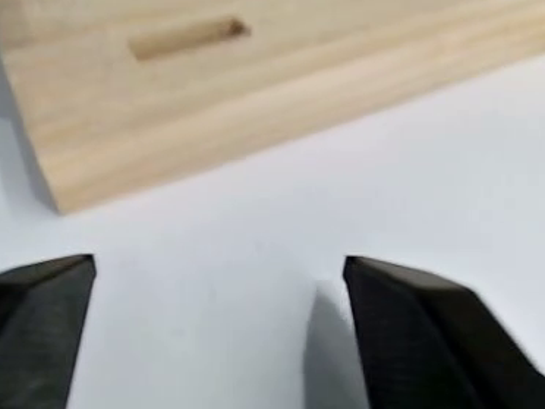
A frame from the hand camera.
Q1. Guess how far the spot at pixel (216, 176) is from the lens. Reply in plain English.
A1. The estimated depth of the spot at pixel (216, 176) from the camera is 0.143 meters.

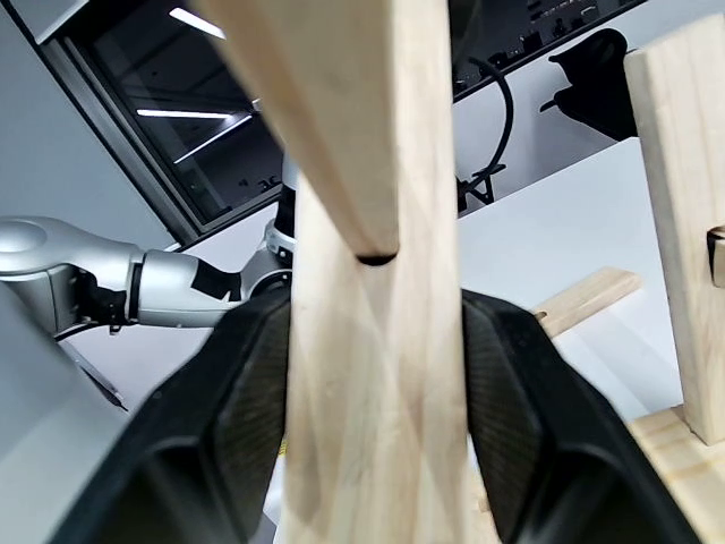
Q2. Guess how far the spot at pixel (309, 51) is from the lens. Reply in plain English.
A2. The estimated depth of the spot at pixel (309, 51) from the camera is 0.035 meters.

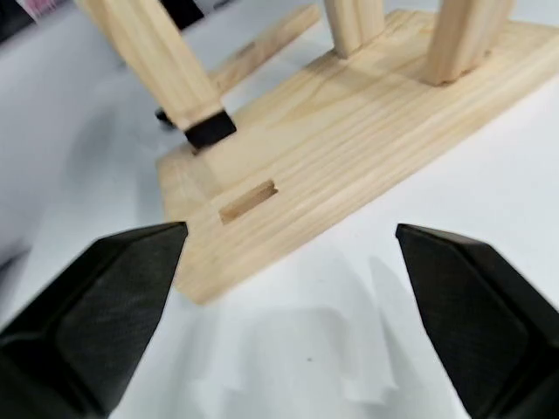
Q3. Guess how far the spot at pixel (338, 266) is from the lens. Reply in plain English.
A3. The estimated depth of the spot at pixel (338, 266) from the camera is 0.133 meters.

